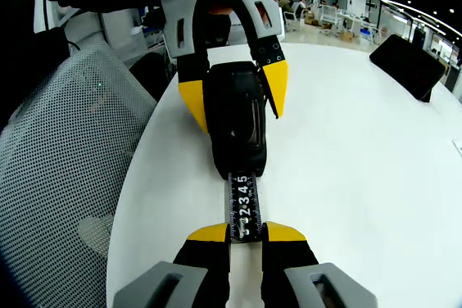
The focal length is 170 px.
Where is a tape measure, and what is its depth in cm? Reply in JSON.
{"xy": [243, 203], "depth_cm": 12.8}
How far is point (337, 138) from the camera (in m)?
0.184
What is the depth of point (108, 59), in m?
0.196
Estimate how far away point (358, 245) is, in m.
0.102
